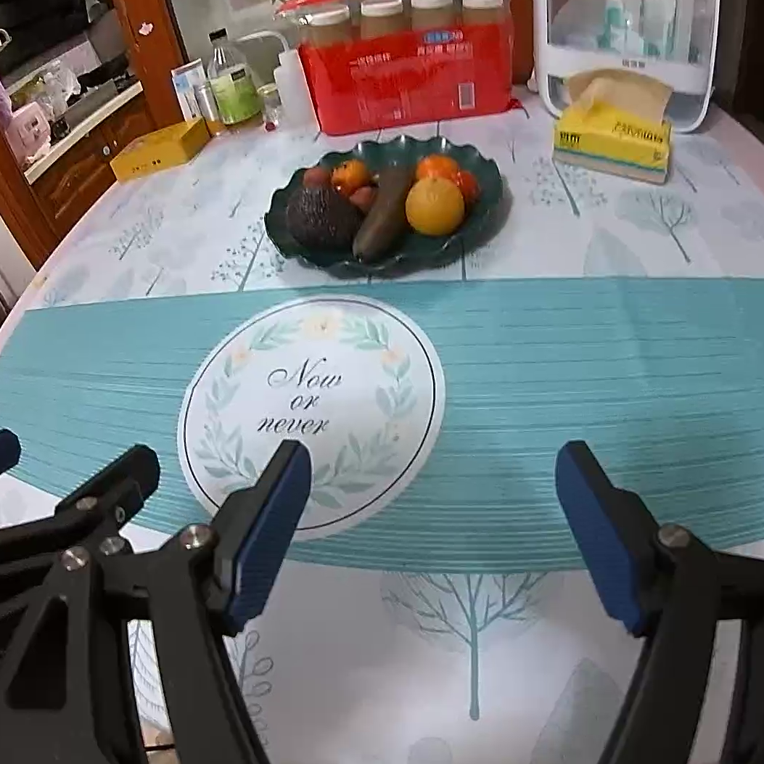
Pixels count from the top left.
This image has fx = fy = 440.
Which of the yellow fruit at 437,199 or the yellow tissue pack at 614,127 would leave more free room in a box after being packed?
a) the yellow fruit
b) the yellow tissue pack
a)
If the camera were pointing due south, would the yellow tissue pack at 614,127 be east or west of the yellow fruit at 437,199?
a) west
b) east
a)
Tracing a straight line with your finger from the yellow fruit at 437,199 toward the yellow tissue pack at 614,127, do you move right or left?
a) right
b) left
a)
Shooting from very close at one fixed distance, which of the yellow fruit at 437,199 or the yellow tissue pack at 614,127 would need fewer photos stitched together to cover all of it?
a) the yellow tissue pack
b) the yellow fruit
b)
